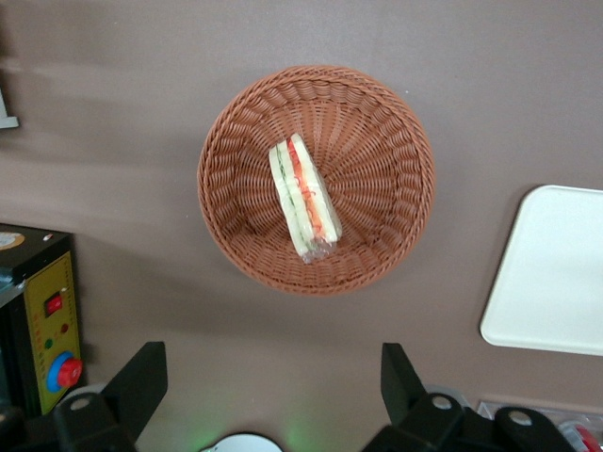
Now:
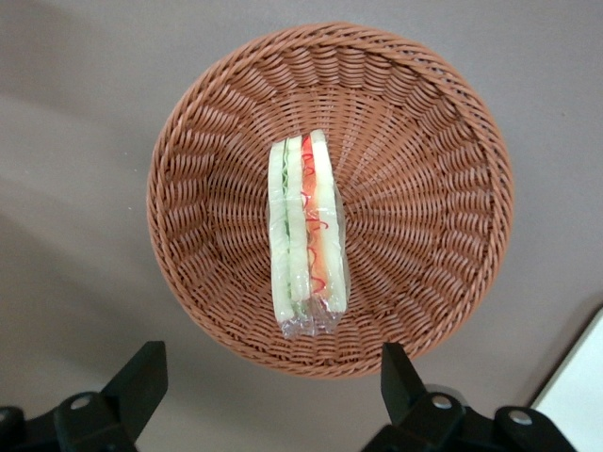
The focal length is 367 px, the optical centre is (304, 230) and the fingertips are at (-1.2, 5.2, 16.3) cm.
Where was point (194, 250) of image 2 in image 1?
[237, 232]
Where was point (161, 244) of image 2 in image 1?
[216, 232]
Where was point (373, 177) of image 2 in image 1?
[339, 153]
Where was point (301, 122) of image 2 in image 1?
[283, 131]
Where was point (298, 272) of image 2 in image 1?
[303, 224]
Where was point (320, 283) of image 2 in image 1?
[318, 227]
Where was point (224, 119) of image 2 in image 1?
[234, 142]
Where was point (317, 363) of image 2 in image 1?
[336, 283]
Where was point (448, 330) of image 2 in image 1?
[414, 240]
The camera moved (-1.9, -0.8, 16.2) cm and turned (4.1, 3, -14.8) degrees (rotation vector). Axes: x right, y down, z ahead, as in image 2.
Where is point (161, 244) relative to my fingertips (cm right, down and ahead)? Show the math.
Same point in image 1: (216, 232)
Lens distortion: small
Without the rotation = (216, 232) rotated by (-4.1, -3, 14.8) degrees = (195, 233)
Disparity in x = 195 - 161 = 34 px
Pixels from centre = 195 - 304 = -109 px
Depth = (focal length * move right - pixels from centre * move ahead) / disparity = (367 * (-1.9) - (-109) * 16.2) / 34 = (-697.3 - (-1765.8)) / 34 = 1068.5 / 34 = 31.4 cm
Right of the camera = (x - centre x) * depth / focal length = (161 - 304) * 31.4 / 367 = -12.2 cm
Down from the camera = (y - centre y) * depth / focal length = (244 - 230) * 31.4 / 367 = 1.2 cm
From the fingertips = (right, down, depth) - fingertips = (-12.2, 1.2, 31.4) - (-1.2, 5.2, 16.3) = (-11.0, -4.0, 15.1) cm
Between the fingers? no
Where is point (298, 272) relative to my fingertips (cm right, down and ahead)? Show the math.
Same point in image 1: (303, 224)
Lens distortion: small, but there's too little parallax to triangulate reliably
Estimated depth ≈ 24.1 cm
Right of the camera = (x - centre x) * depth / focal length = (298 - 304) * 24.1 / 367 = -0.4 cm
Down from the camera = (y - centre y) * depth / focal length = (272 - 230) * 24.1 / 367 = 2.8 cm
From the fingertips = (right, down, depth) - fingertips = (-0.4, 2.8, 24.1) - (-1.2, 5.2, 16.3) = (0.8, -2.4, 7.8) cm
Between the fingers? no
